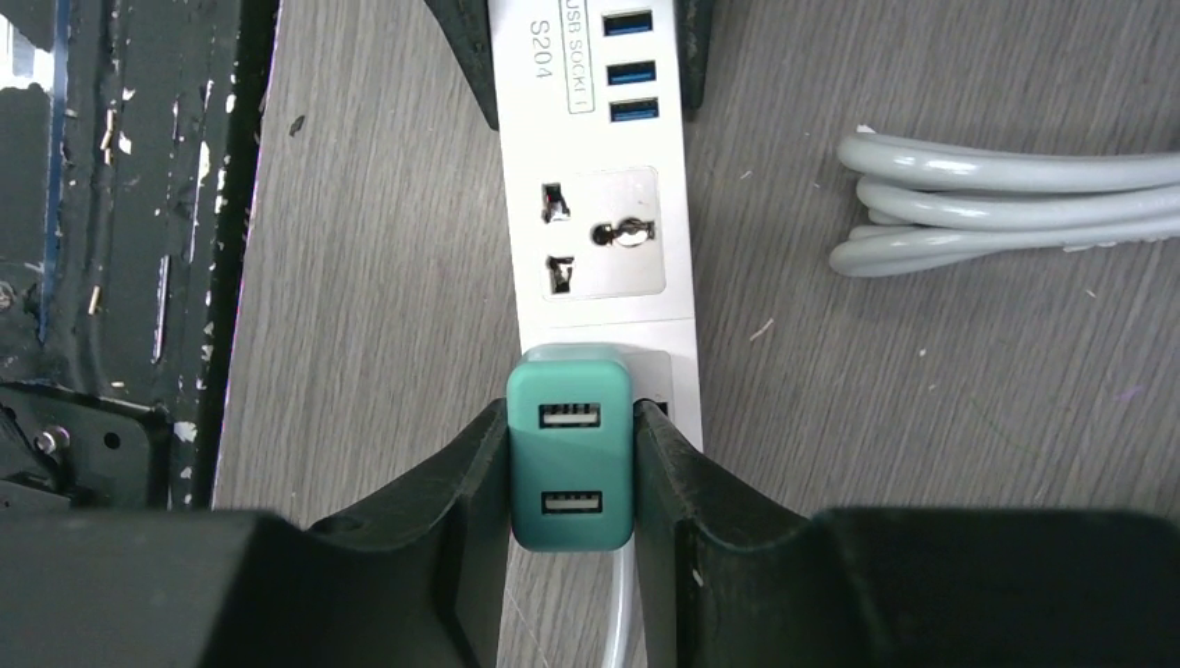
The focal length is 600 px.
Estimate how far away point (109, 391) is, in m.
0.218
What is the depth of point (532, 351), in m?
0.151
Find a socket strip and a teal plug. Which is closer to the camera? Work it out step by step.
Socket strip: pixel (583, 52), depth ≈ 15.6 cm
Teal plug: pixel (571, 420), depth ≈ 12.2 cm
Depths: 12.2 < 15.6
Answer: teal plug
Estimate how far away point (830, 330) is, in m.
0.191
